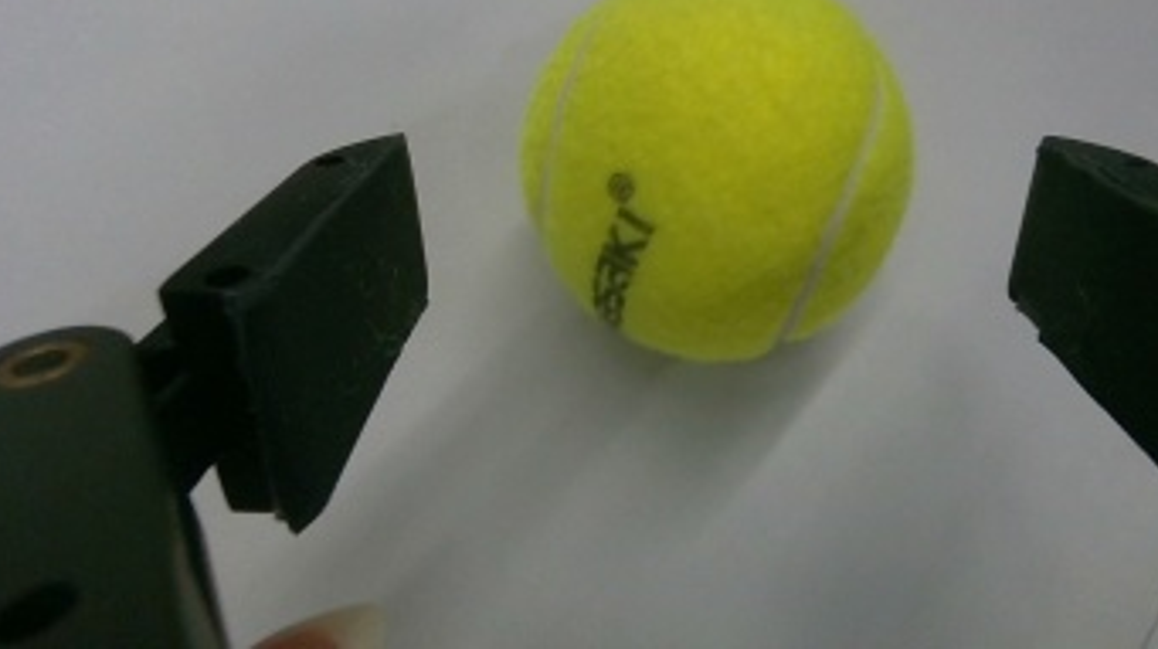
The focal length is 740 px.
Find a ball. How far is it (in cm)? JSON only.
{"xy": [718, 154], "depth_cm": 9.9}
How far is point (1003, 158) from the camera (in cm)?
18.1
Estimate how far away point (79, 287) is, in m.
0.14
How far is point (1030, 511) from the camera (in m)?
0.14
